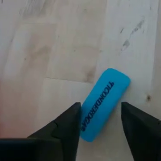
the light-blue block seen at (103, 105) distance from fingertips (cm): 0.7
